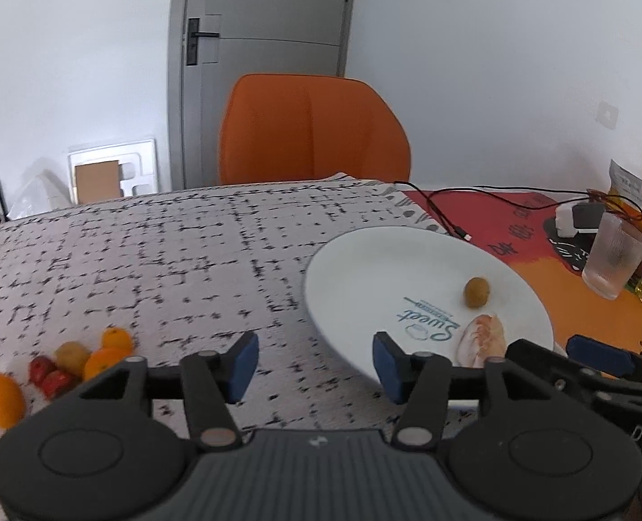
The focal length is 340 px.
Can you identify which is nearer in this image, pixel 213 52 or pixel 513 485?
pixel 513 485

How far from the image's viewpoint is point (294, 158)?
0.691m

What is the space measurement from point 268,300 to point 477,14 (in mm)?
1003

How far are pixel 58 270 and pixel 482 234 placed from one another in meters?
0.511

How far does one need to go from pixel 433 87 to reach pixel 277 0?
0.845 m

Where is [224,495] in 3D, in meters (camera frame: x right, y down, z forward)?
(-0.016, 0.038, 0.043)

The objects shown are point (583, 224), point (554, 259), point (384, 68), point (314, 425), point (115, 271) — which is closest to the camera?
point (314, 425)

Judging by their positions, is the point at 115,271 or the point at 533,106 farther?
the point at 533,106

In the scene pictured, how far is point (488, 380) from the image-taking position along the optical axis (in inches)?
3.12

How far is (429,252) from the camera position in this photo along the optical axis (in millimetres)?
309

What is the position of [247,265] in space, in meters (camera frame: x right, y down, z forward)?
(-0.065, 0.005, 0.296)

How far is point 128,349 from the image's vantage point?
186mm

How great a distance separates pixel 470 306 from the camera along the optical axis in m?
0.272

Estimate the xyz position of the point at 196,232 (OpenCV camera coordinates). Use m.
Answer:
(-0.129, -0.029, 0.334)

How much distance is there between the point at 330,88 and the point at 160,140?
39.38 inches

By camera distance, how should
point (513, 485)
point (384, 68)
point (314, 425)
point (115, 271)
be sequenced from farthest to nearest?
point (384, 68), point (115, 271), point (314, 425), point (513, 485)

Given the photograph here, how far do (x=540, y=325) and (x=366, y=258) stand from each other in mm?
159

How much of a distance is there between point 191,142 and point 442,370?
5.154ft

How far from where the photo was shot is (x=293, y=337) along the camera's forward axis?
0.770 feet

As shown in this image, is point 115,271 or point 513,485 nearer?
point 513,485

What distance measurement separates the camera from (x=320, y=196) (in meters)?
0.440

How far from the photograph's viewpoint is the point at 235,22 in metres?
1.172

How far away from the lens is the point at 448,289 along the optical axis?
0.291 m
